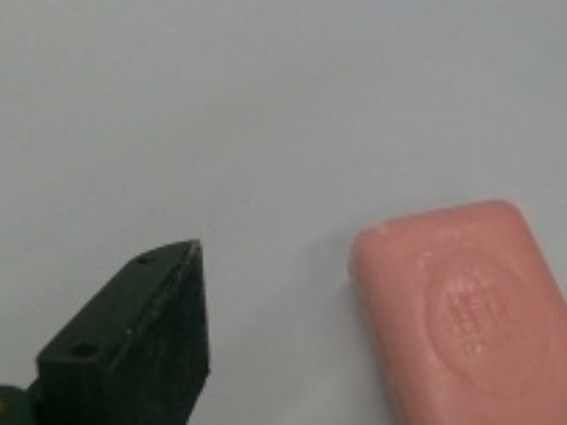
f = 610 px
nearest pick (the spot at (396, 40), the spot at (412, 318))	spot at (412, 318)
nearest pick (the spot at (318, 348), the spot at (104, 112))	spot at (318, 348)
the spot at (493, 143) depth value (centimetres)	22.1
